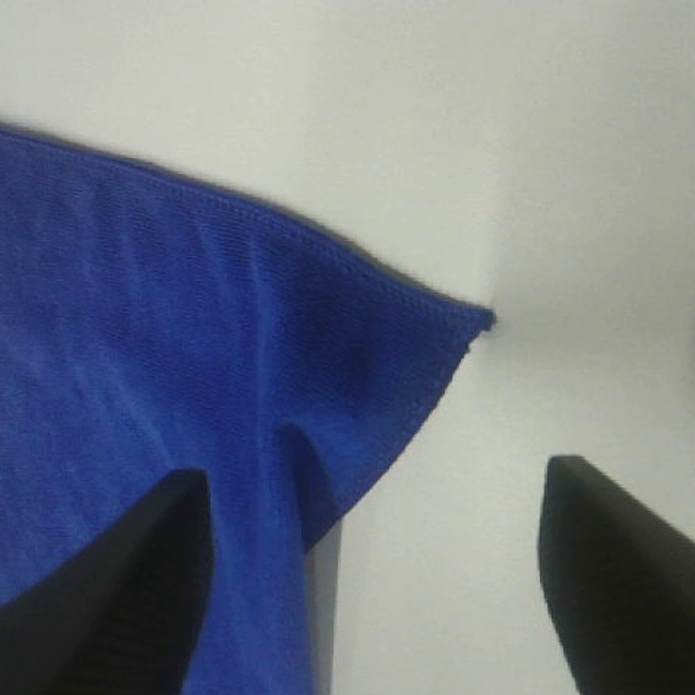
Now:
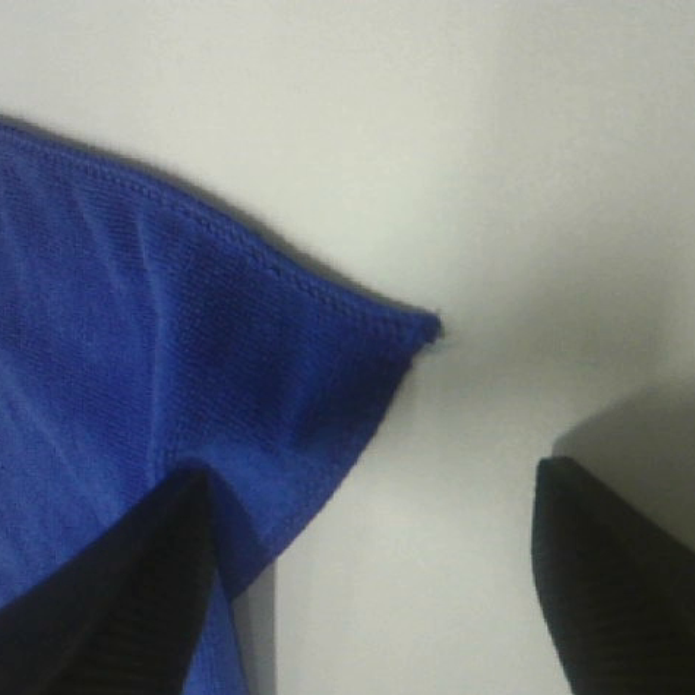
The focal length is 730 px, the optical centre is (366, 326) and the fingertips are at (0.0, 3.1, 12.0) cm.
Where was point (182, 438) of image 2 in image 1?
[289, 405]
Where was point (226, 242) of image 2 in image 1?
[325, 256]
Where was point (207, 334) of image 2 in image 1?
[309, 326]
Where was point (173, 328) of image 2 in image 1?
[282, 321]
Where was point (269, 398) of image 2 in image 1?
[358, 375]
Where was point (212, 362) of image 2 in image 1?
[313, 347]
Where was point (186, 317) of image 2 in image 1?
[293, 313]
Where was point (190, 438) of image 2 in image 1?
[296, 405]
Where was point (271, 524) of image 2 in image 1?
[344, 484]
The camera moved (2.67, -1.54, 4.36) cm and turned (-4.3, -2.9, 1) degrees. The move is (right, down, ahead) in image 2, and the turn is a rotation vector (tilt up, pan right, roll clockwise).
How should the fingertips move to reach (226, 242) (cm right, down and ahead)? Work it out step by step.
In image 1: (325, 256)
Lens distortion: small
Corrected for the turn = (325, 256) rotated by (4.3, 2.9, -1) degrees = (360, 201)
Parallax in x = 360 - 226 = 134 px
Pixels from centre = 360 - 366 = -6 px
Depth = (focal length × move right - pixels from centre × move ahead) / parallax = (730 × 2.67 - (-6) × 4.36) / 134 = (1949.1 - (-26.16)) / 134 = 1975.26 / 134 = 14.7 cm
Right of the camera = (x - centre x) × depth / focal length = (226 - 366) × 14.7 / 730 = -2.8 cm
Down from the camera = (y - centre y) × depth / focal length = (242 - 326) × 14.7 / 730 = -1.7 cm
Offset = (right, down, depth) - fingertips = (-2.8, -1.7, 14.7) - (0.0, 3.1, 12.0) = (-2.8, -4.8, 2.7) cm
Between the fingers? no
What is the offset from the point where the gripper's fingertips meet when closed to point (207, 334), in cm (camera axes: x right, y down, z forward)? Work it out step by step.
In image 1: (309, 326)
Lens distortion: small
Corrected for the turn = (309, 326) rotated by (4.3, 2.9, -1) degrees = (345, 272)
Parallax in x = 345 - 207 = 138 px
Pixels from centre = 345 - 366 = -21 px
Depth = (focal length × move right - pixels from centre × move ahead) / parallax = (730 × 2.67 - (-21) × 4.36) / 138 = (1949.1 - (-91.56)) / 138 = 2040.66 / 138 = 14.8 cm
Right of the camera = (x - centre x) × depth / focal length = (207 - 366) × 14.8 / 730 = -3.2 cm
Down from the camera = (y - centre y) × depth / focal length = (334 - 326) × 14.8 / 730 = 0.2 cm
Offset = (right, down, depth) - fingertips = (-3.2, 0.2, 14.8) - (0.0, 3.1, 12.0) = (-3.2, -2.9, 2.8) cm
Between the fingers? no
